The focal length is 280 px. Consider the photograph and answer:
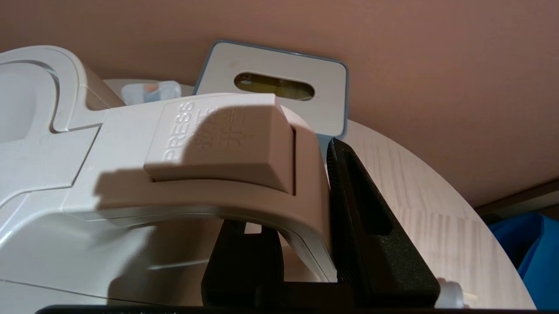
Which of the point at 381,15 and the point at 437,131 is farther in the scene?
the point at 437,131

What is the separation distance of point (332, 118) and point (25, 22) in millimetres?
340

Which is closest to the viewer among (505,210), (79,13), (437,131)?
(79,13)

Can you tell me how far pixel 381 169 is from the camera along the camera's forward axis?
1.264 ft

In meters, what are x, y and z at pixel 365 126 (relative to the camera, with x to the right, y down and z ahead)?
(0.134, -0.053, 0.451)

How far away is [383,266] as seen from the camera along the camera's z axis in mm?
71

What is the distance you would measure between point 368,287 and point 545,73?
0.413 m

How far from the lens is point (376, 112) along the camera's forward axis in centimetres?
42.2

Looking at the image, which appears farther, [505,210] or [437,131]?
[505,210]

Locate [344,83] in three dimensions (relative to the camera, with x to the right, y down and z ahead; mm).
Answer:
(72, -86, 324)

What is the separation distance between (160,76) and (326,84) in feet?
0.716

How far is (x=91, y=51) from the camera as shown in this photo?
32.2 cm

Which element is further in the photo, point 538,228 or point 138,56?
point 538,228

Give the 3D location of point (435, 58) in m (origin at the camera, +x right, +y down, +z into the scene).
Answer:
(0.178, -0.117, 0.325)

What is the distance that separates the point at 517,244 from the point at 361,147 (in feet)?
1.408

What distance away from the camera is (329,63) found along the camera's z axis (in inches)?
13.15

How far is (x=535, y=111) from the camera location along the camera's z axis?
388 millimetres

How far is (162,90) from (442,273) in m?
0.396

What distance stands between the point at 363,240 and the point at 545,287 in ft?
2.131

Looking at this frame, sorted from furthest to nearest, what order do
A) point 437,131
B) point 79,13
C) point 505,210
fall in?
point 505,210 > point 437,131 > point 79,13

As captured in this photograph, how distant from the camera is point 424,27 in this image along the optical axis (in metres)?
0.291

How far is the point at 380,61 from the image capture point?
0.336 meters

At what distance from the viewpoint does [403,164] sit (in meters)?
0.395
